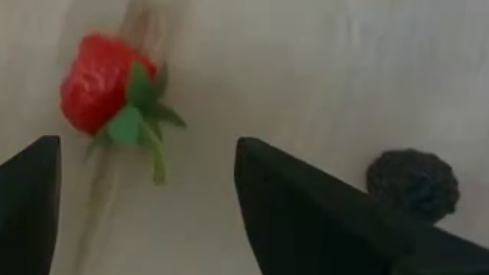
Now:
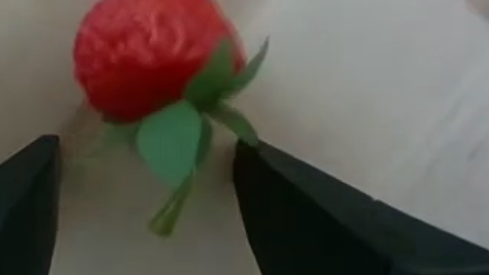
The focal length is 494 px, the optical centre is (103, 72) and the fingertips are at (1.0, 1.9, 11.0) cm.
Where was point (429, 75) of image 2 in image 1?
[319, 11]
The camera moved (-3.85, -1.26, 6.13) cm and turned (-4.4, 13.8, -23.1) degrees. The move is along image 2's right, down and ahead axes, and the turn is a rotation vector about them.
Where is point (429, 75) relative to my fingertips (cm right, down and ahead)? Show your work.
Same point in image 1: (319, 11)
Lens distortion: small
Without the rotation = (319, 11) rotated by (4.4, -13.8, 23.1) degrees = (205, 40)
Parallax in x = 205 − 429 = -224 px
Pixels from centre = 205 − 103 = 102 px
Depth = (focal length × move right − pixels from centre × move ahead) / parallax = (494 × (-3.85) − 102 × 6.13) / (-224) = (-1901.9 − 625.26) / (-224) = -2527.16 / (-224) = 11.3 cm
Right of the camera = (x − centre x) × depth / focal length = (429 − 103) × 11.3 / 494 = 7.5 cm
Down from the camera = (y − centre y) × depth / focal length = (75 − 72) × 11.3 / 494 = 0.1 cm
From the fingertips = (right, down, depth) − fingertips = (7.5, 0.1, 11.3) − (1.0, 1.9, 11.0) = (6.5, -1.8, 0.3) cm
Between the fingers? no
